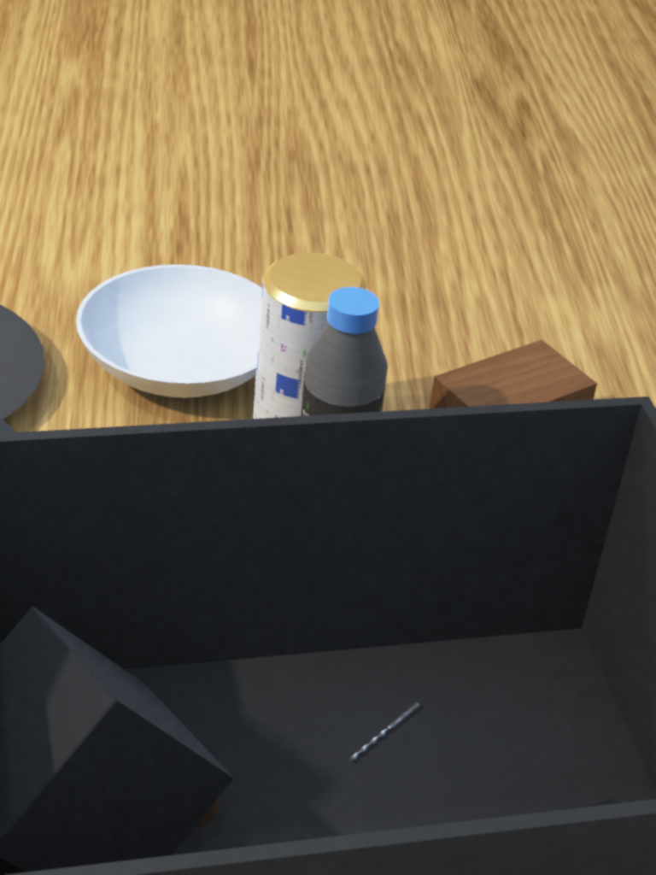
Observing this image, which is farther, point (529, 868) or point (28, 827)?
point (28, 827)

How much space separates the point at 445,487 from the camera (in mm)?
806

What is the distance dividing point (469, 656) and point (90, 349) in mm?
337

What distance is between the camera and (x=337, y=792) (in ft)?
2.590

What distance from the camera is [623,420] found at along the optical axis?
2.631ft

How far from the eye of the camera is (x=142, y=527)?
2.562ft

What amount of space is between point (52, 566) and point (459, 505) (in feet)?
0.714

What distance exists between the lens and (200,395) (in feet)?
3.351

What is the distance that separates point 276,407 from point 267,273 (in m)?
0.089

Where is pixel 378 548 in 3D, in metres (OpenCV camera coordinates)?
(0.028, 0.060, 0.825)

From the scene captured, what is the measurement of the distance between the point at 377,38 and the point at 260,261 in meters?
0.458

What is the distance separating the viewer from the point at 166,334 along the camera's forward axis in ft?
3.609

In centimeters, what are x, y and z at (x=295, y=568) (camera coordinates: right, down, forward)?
(-1.8, 7.1, 82.2)

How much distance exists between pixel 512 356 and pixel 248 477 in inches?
11.94

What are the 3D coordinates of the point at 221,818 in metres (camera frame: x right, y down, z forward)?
(-0.054, 0.193, 0.771)

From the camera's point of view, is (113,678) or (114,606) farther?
(114,606)

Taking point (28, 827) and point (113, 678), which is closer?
point (28, 827)

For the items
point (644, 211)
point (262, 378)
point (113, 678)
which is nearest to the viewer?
point (113, 678)

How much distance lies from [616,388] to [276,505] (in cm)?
39.8

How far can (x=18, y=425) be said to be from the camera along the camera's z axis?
39.75 inches

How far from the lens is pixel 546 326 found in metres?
1.158

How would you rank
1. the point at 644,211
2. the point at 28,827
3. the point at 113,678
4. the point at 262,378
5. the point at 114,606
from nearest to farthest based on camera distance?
the point at 28,827
the point at 113,678
the point at 114,606
the point at 262,378
the point at 644,211

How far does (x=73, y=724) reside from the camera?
0.655 m
